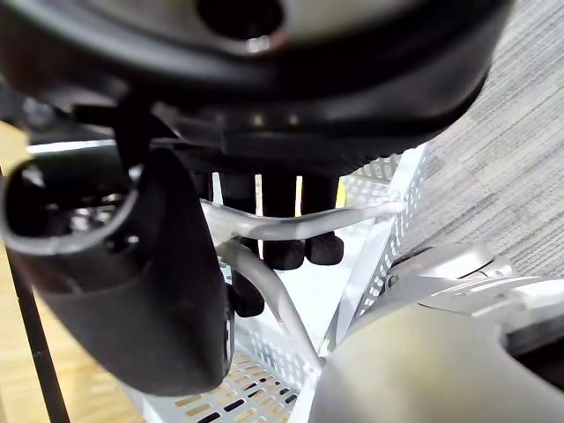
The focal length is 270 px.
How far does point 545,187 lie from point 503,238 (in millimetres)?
130

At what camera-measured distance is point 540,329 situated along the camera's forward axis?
107 mm

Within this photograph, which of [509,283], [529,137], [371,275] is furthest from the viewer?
[529,137]

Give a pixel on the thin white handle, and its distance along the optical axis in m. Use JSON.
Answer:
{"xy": [291, 221], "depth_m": 0.095}

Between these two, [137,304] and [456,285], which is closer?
[137,304]

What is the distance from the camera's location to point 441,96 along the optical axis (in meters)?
0.055

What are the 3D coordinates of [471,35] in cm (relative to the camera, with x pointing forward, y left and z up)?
(4.5, -3.2, 3.1)

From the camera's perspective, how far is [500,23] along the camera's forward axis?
0.161 ft

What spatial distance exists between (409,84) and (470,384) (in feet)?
0.378

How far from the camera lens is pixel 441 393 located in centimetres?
10.6

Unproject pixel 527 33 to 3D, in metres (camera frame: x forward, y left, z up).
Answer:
(0.575, -0.536, 0.405)

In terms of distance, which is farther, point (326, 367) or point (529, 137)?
point (529, 137)

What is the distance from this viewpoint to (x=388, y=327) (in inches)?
6.25

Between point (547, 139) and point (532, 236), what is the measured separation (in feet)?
0.669

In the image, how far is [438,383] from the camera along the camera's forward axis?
11.0 cm

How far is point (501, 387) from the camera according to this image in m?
0.096

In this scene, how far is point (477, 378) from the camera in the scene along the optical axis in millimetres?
103
